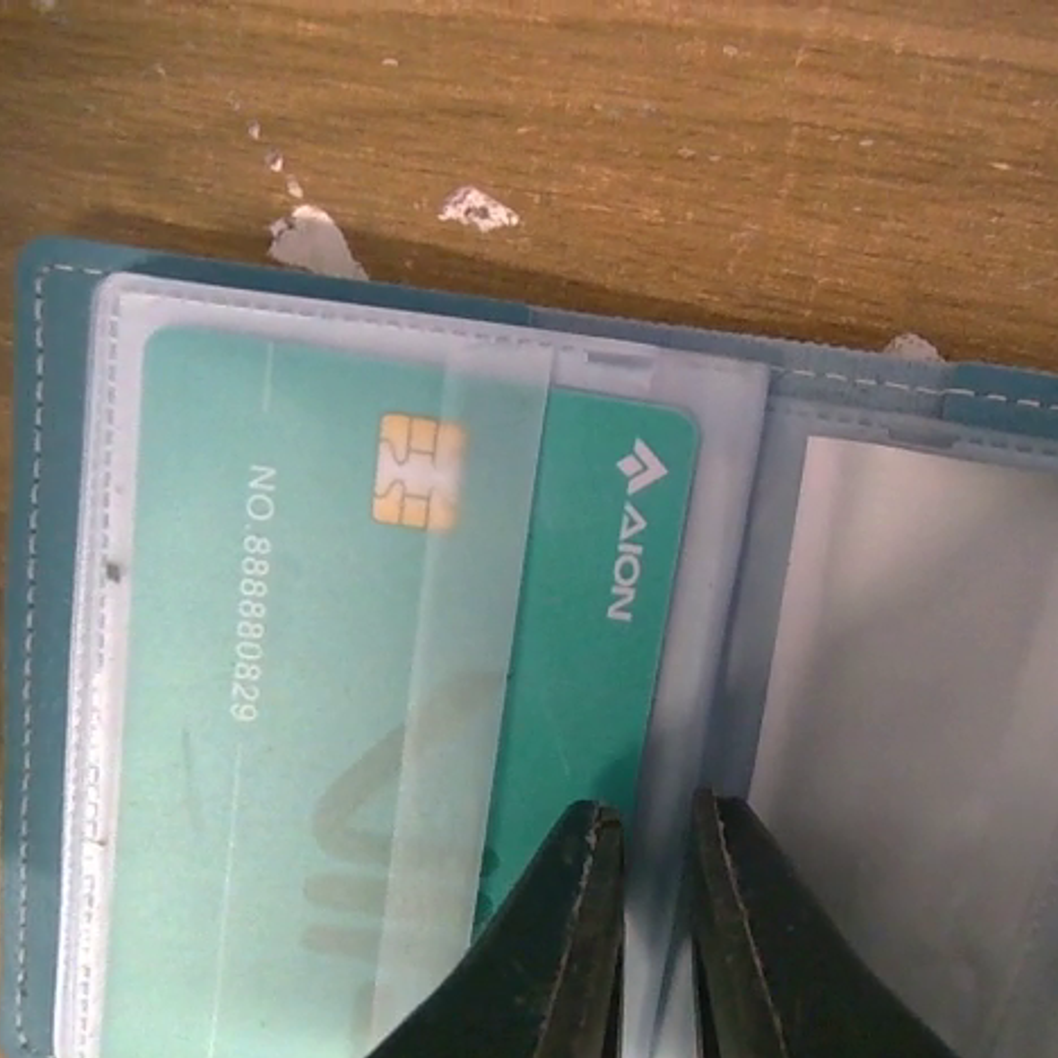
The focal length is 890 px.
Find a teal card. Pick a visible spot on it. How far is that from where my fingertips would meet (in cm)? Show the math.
Where the fingertips would meet: at (659, 850), depth ≈ 9.6 cm
Teal card: at (396, 611), depth ≈ 8.7 cm
Forward = object depth − fingertip depth = 8.7 − 9.6 = -0.9 cm
Right of the fingertips ≈ -2.6 cm
Down from the fingertips ≈ -2.7 cm
Total distance = √(forward² + right² + down²) = √((-0.9)² + (-2.6)² + (-2.7)²) = 3.9 cm
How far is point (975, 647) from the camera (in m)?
0.083
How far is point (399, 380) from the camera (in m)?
0.083
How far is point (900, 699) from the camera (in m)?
0.085
